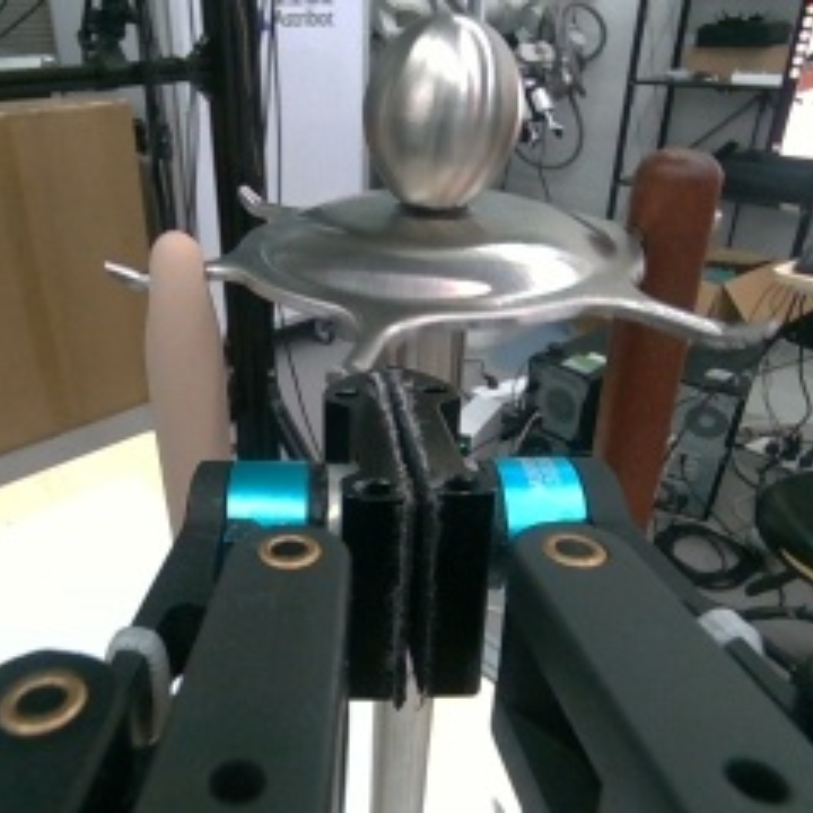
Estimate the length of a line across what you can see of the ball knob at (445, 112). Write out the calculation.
Real size ~ 3.0 cm
Edges: (370, 87), (515, 135)
Apparent size = sqrt((515 - 370)**2 + (135 - 87)**2) = 153 px
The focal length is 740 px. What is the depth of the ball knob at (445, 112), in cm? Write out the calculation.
Distance = focal length * real size / apparent size = 740 * 3.0 / 153 = 14.5 cm
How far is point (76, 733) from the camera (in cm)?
5.1
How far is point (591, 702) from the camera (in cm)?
5.6
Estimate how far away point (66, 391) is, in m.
2.145
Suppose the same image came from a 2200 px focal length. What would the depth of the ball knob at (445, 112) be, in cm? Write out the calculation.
Distance = focal length * real size / apparent size = 2200 * 3.0 / 153 = 43.1 cm
